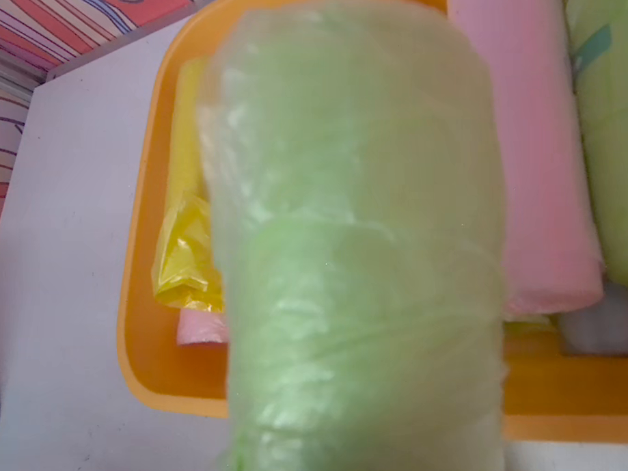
The estimated depth of the spot at (121,320) from the camera is 30 cm.
Measured from the camera, the closer of the spot at (156,200) and the spot at (376,161) is the spot at (376,161).
From where the picture was taken, the spot at (417,33) is about 7 cm away.
